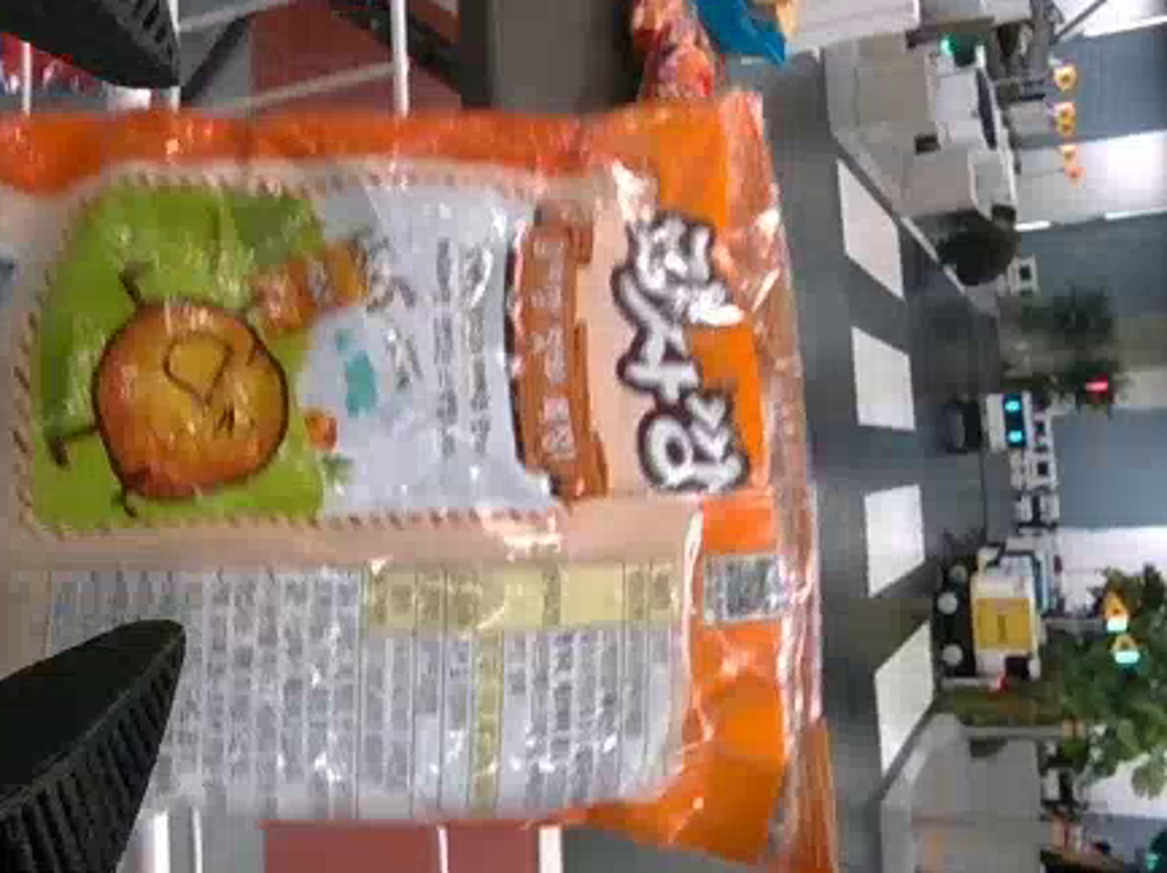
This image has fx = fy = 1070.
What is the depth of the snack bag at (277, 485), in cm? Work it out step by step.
Actual size ≈ 13.5 cm
Endpoints: (259, 813), (299, 116)
Size in pixels = √((299 − 259)² + (813 − 116)²) = 698 px
Distance = focal length × actual size ÷ size in pixels = 1070 × 13.5 ÷ 698 = 20.7 cm
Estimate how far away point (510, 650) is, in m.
0.200
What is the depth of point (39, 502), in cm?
18.6
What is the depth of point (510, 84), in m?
0.903
